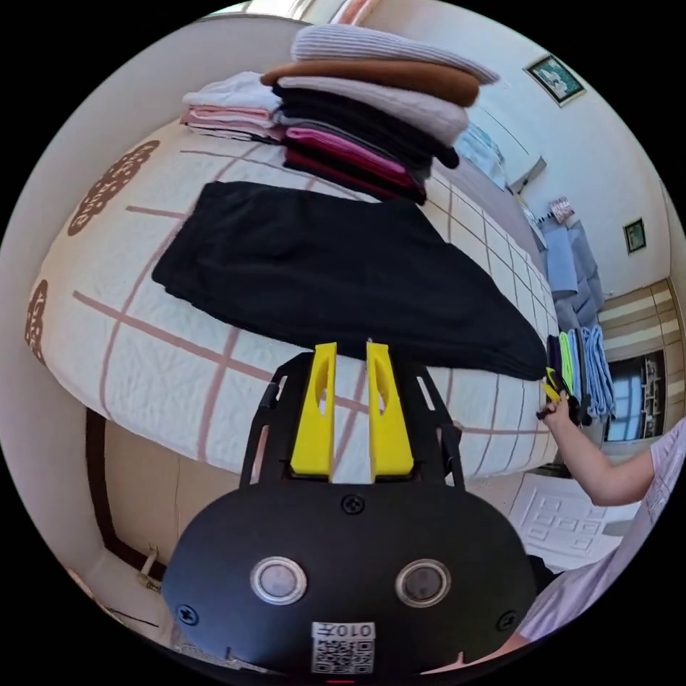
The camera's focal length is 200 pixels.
Prompt: If I drew a straight line from the surface at (209, 262) to the surface at (189, 405), how long would it be, in centimetres? Reply in plain English.
Response: They're about 18.2 cm apart.

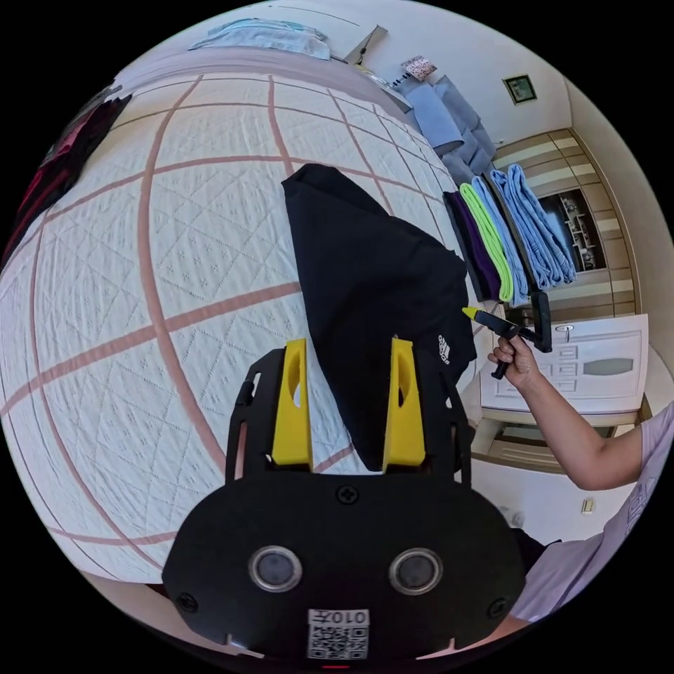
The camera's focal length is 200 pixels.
Prompt: If I drew a straight line from the surface at (224, 230) to the surface at (373, 173), how long would it be, in centimetres? Reply in plain English.
Response: They're about 31.0 cm apart.

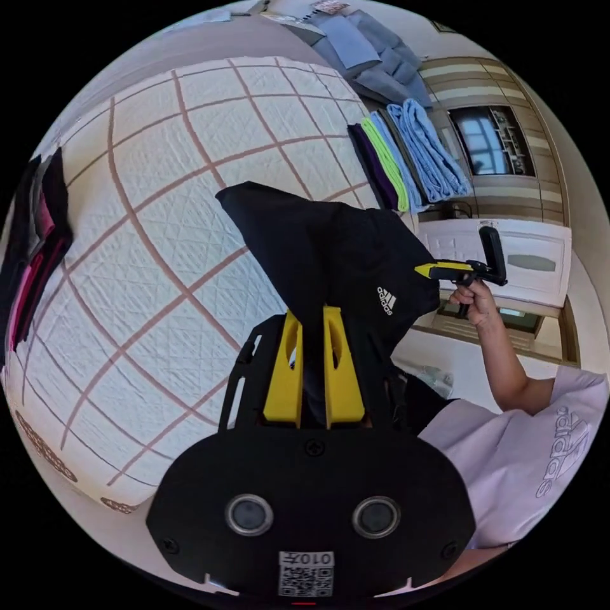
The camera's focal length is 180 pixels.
Prompt: If I drew a straight line from the surface at (232, 166) to the surface at (168, 396), how long would it be, in centimetres? Reply in plain English.
Response: They're about 49.6 cm apart.

